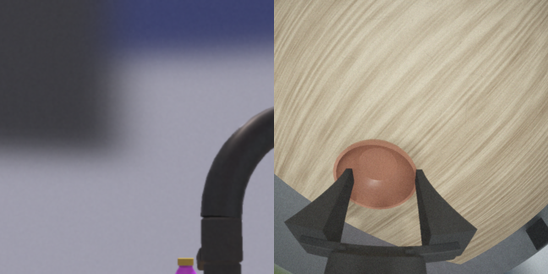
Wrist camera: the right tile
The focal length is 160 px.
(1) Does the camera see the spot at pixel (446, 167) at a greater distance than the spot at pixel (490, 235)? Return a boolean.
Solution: false
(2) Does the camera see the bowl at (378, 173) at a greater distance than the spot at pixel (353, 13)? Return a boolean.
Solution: true
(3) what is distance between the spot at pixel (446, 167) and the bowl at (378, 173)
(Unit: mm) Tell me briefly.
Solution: Roughly 76 mm.
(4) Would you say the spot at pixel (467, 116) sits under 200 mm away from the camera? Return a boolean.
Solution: true
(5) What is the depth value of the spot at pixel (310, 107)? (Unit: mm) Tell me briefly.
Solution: Maybe 140 mm.
